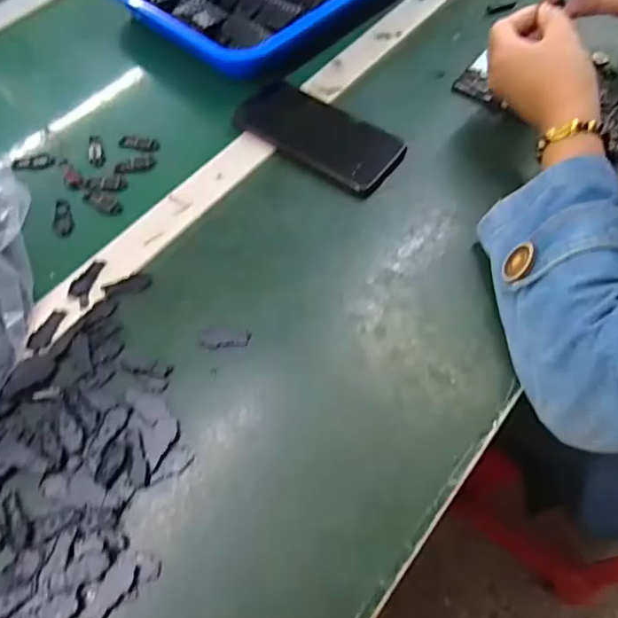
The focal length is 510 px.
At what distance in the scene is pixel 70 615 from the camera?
29.6 centimetres

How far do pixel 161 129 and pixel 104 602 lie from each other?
42.0 centimetres

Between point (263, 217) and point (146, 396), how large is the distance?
0.604 feet

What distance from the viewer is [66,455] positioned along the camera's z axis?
342 millimetres

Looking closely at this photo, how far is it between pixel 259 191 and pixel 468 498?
0.680m

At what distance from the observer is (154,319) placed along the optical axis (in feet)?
1.303

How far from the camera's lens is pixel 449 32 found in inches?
23.39

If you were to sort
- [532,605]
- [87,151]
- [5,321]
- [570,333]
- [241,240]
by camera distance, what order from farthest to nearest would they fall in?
[532,605] > [87,151] > [241,240] > [5,321] > [570,333]

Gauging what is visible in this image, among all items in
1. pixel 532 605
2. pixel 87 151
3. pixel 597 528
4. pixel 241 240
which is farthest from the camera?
pixel 532 605

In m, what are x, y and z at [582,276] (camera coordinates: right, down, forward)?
(0.175, -0.021, 0.337)

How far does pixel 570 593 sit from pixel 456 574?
199mm

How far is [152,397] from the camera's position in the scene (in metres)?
0.367

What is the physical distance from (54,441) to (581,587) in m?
0.986

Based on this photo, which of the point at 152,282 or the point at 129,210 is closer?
the point at 152,282

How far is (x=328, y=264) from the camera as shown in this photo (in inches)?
17.29

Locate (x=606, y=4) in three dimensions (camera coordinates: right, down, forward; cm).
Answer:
(26.8, -27.5, 47.8)

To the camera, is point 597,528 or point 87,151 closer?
point 87,151

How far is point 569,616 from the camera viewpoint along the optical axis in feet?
3.147

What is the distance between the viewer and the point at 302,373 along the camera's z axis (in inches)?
16.68

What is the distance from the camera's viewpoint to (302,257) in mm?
439

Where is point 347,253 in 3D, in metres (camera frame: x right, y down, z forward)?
(0.032, -0.048, 0.441)

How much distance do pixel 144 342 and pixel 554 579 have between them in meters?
0.931

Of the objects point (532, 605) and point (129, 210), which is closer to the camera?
point (129, 210)
